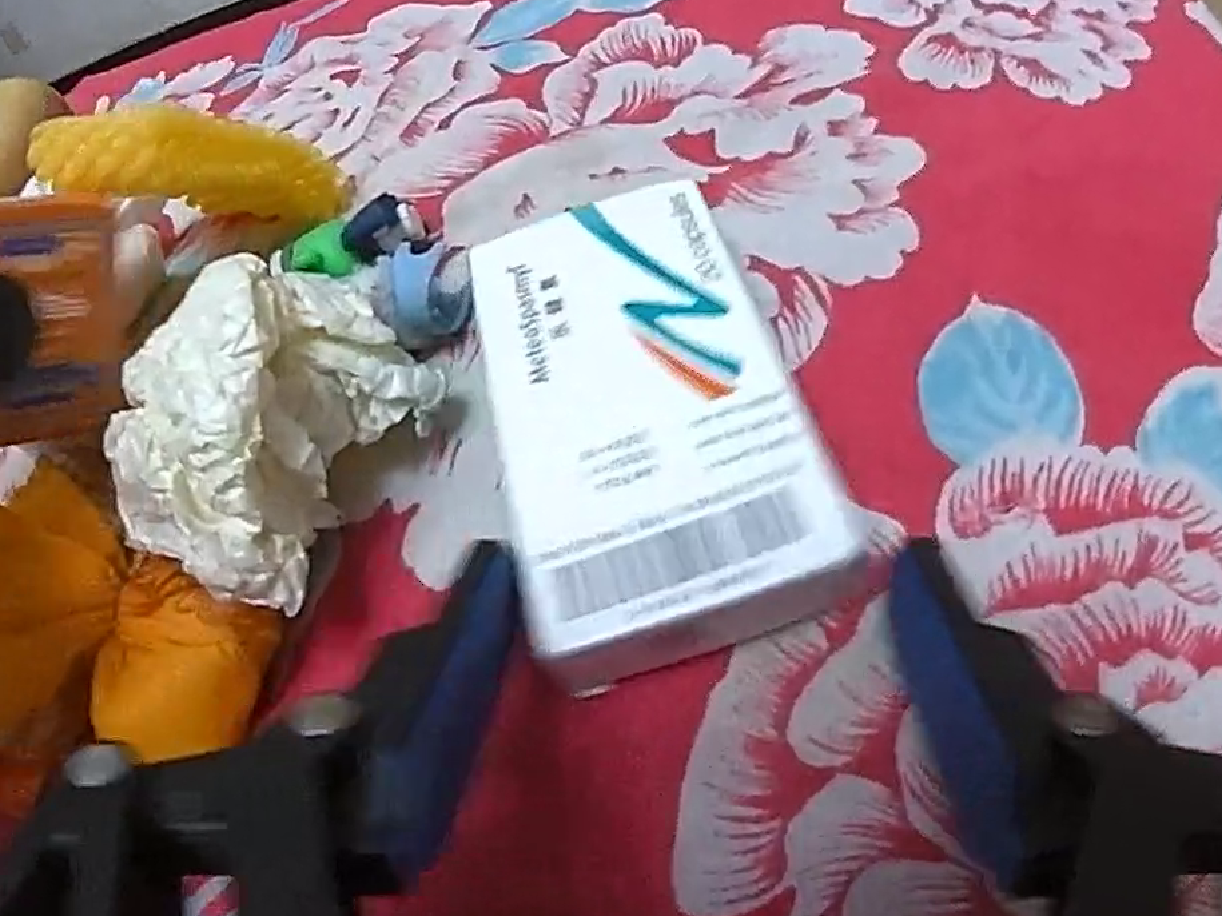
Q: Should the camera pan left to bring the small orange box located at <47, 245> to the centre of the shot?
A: Yes
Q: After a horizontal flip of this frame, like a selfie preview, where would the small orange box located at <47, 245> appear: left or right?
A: Right
